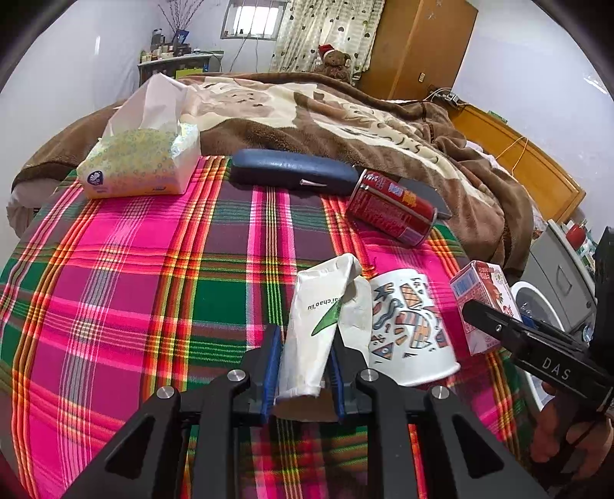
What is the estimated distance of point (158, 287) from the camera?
0.484ft

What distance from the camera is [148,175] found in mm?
182

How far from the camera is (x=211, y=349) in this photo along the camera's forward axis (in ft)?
0.433

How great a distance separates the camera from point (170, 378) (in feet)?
0.372

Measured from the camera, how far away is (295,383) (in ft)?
0.282

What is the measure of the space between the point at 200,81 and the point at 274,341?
150.0 cm

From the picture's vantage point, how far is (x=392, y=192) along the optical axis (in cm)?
20.6

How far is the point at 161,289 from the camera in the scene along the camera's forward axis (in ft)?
0.484

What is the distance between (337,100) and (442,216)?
1102mm

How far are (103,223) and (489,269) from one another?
0.364 metres

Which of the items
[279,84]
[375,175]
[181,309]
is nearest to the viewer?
[181,309]

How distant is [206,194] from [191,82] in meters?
1.233

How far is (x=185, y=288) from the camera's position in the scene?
0.154 m

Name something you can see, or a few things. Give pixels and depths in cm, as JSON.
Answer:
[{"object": "crushed white paper cup", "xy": [311, 330], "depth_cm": 10.2}, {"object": "patterned cup", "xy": [411, 326], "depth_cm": 13.4}, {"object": "dark case", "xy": [294, 173], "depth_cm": 24.1}, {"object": "plaid counter", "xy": [134, 288], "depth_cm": 14.1}]

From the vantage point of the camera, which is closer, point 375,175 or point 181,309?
point 181,309

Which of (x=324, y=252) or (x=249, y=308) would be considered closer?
(x=249, y=308)

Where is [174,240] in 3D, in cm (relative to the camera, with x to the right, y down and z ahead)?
(-11.0, -2.5, 17.7)

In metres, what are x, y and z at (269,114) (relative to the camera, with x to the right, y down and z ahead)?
(-0.099, -0.440, 0.562)
